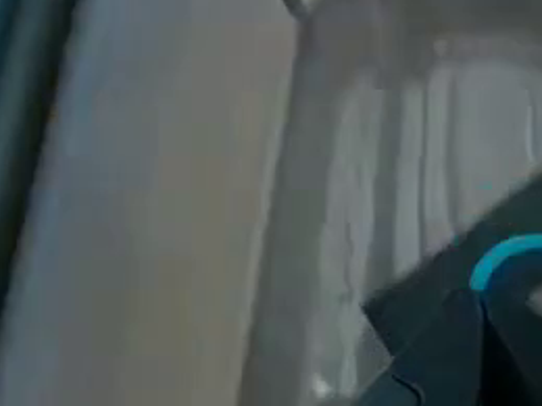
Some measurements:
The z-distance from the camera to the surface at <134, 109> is 20.5 cm.
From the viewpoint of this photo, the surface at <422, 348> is 8.0 cm away.
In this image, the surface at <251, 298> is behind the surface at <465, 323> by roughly 9.3 cm.
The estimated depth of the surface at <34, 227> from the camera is 20.4 cm.
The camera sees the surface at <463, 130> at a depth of 17.6 cm.
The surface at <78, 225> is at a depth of 20.0 cm.
